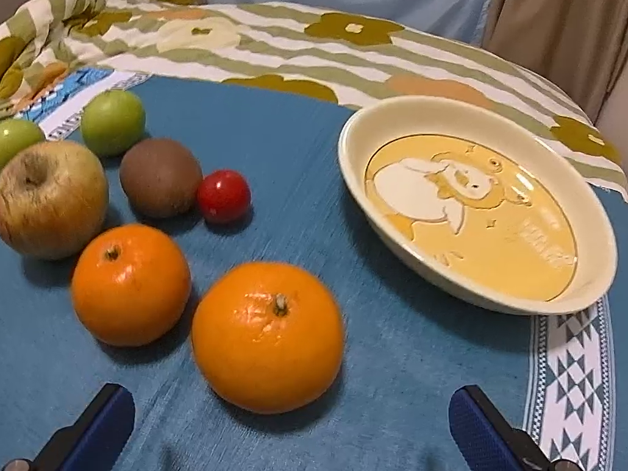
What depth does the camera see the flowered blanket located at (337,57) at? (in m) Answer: 0.780 m
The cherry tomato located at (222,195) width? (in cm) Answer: 3.0 cm
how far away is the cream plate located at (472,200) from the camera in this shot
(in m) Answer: 0.229 m
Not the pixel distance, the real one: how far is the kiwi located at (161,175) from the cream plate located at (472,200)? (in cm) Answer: 20.0 cm
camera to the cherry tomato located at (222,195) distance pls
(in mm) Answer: 198 mm
